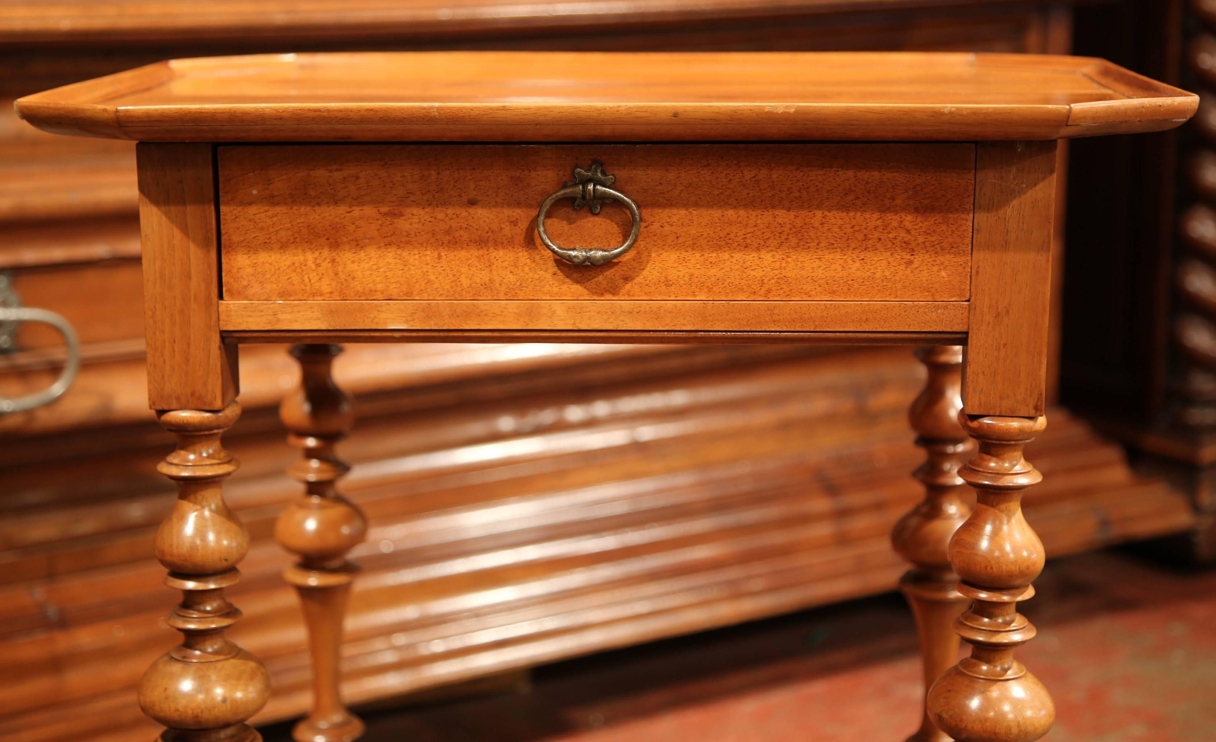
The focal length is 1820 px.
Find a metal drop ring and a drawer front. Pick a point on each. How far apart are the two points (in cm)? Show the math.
Metal drop ring: pixel (595, 201), depth ≈ 113.0 cm
Drawer front: pixel (669, 186), depth ≈ 113.1 cm
Difference in the image plane ≈ 4.7 cm
Depth difference = 113.1 - 113.0 = 0.1 cm
Straight-line distance = sqrt(difference in the image plane^2 + depth difference^2) = sqrt(4.7^2 + 0.1^2) = 4.7 cm
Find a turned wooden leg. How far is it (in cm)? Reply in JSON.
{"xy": [203, 613], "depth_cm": 117.9}
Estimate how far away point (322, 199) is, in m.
1.135
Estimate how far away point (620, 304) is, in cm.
114.4
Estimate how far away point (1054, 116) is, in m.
1.081
